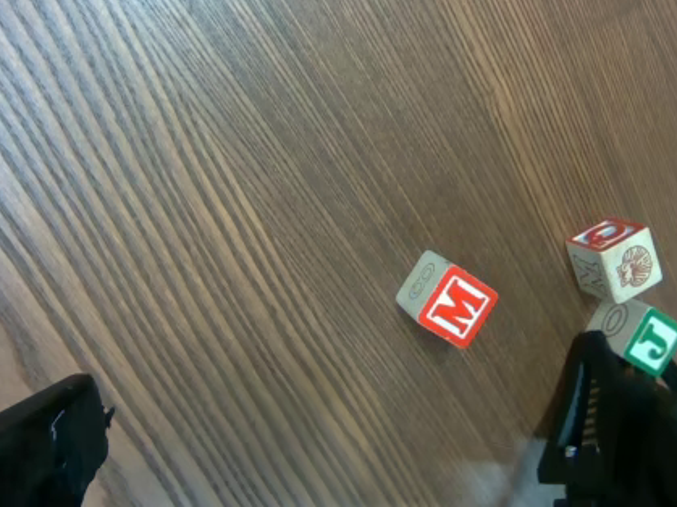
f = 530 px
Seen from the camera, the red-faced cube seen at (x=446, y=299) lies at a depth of 0.23 m.
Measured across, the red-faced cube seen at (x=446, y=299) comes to 0.04 m.
